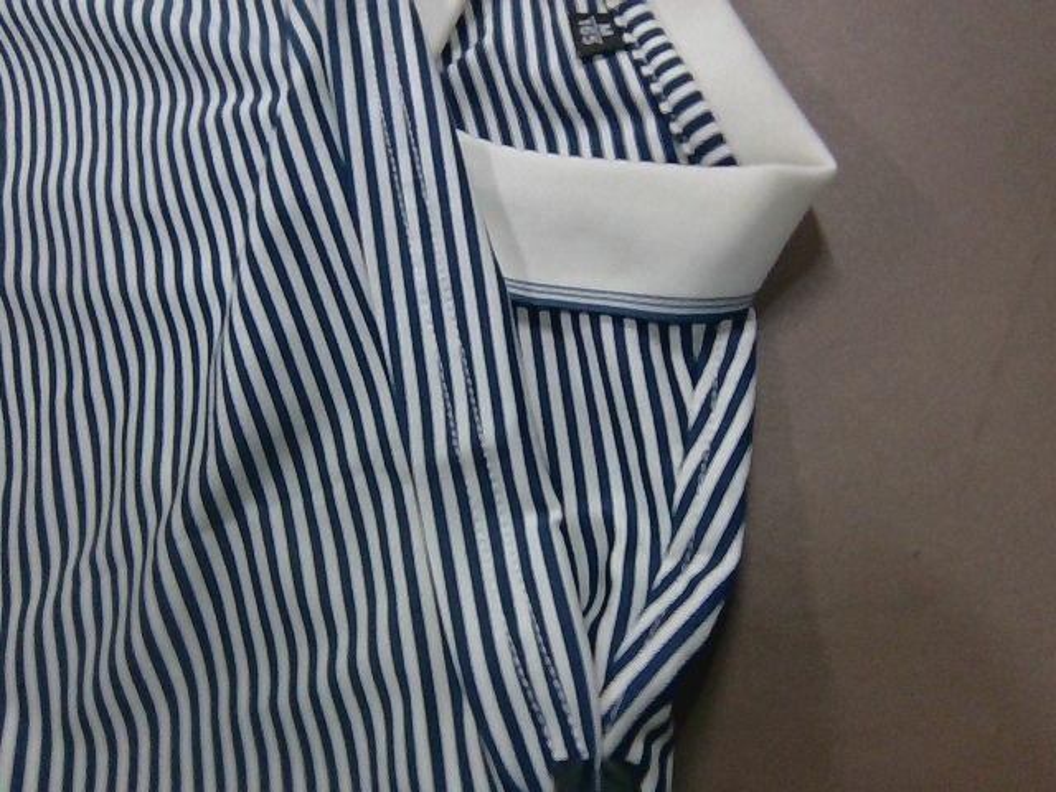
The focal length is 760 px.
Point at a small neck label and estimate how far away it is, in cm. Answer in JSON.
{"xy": [596, 32], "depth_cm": 23.4}
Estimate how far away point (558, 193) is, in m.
0.228
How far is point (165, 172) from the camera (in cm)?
28.2
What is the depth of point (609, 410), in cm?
22.7
